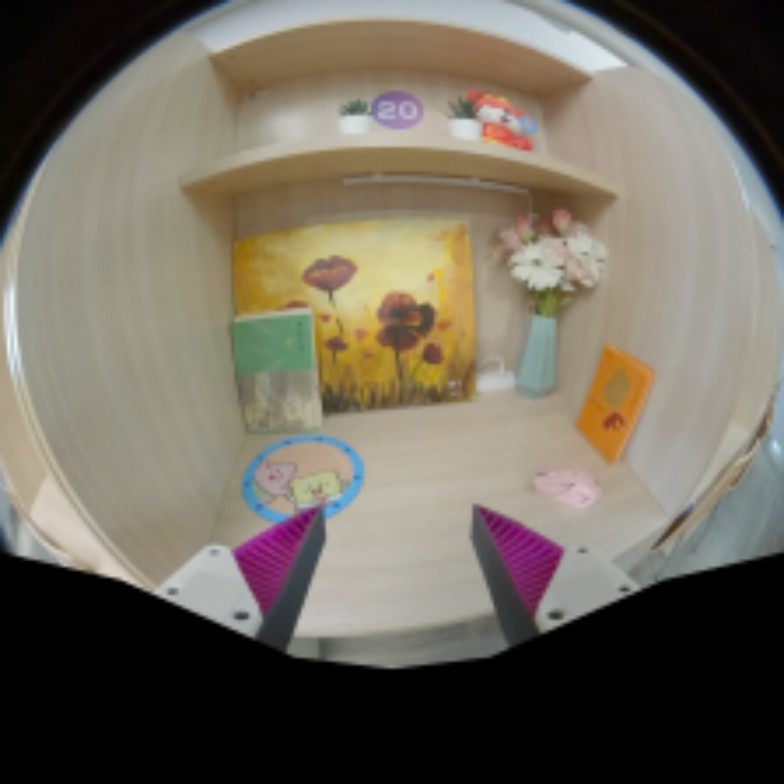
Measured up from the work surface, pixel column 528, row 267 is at 30.6cm.
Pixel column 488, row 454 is 0.0cm above the work surface.
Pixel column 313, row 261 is 32.0cm above the work surface.
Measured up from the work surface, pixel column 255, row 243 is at 37.8cm.
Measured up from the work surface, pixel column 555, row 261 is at 32.7cm.
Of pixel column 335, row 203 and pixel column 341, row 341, pixel column 341, row 341 is lower.
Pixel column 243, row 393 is 8.8cm above the work surface.
